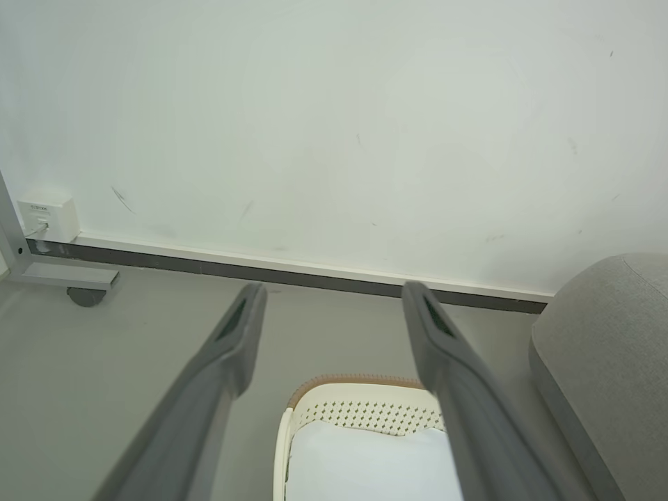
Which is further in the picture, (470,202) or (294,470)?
(470,202)

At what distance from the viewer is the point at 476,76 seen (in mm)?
617

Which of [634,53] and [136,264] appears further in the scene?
[136,264]

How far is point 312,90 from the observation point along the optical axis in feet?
2.03

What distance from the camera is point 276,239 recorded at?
78.5cm

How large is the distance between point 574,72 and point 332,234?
550 millimetres

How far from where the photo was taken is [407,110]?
64.4 cm

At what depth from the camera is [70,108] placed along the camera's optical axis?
0.61 metres

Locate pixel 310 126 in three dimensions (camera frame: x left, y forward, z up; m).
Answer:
(0.044, 0.650, 0.235)

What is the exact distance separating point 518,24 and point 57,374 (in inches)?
38.67

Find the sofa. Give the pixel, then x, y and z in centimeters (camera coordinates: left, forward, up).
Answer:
[646,348], at (-43.7, 45.8, -13.7)

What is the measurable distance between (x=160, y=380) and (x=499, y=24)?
0.84m

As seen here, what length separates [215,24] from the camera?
0.56m

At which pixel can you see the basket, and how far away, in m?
[353,380], 0.475 m

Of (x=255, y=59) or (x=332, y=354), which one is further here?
(x=332, y=354)

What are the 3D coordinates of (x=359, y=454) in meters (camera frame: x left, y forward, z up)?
(-0.038, 0.482, -0.300)

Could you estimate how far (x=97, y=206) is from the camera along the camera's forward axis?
0.72m

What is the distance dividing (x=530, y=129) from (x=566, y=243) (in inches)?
12.73

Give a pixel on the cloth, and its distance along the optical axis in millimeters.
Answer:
(368,463), 473 millimeters

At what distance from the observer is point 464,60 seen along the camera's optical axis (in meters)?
0.60
